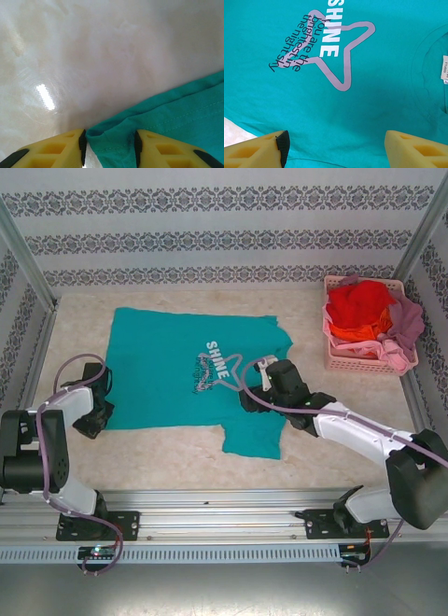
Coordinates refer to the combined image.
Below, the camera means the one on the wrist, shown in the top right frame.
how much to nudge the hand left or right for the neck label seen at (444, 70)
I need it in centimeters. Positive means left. -15.7
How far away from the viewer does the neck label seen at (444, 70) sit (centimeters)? 19.6
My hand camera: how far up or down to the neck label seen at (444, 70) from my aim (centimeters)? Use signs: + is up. 0.7
